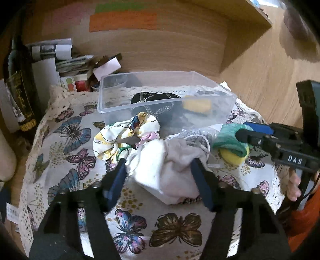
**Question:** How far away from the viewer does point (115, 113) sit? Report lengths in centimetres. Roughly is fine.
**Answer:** 14

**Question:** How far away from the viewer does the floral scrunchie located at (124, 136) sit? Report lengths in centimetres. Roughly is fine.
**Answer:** 15

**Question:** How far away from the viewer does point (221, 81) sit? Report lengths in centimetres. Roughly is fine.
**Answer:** 48

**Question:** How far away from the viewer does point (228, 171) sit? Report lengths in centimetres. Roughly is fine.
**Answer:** 16

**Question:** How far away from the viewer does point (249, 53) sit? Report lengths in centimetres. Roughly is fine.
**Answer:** 30

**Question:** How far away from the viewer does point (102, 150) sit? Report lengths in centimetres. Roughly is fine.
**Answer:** 14

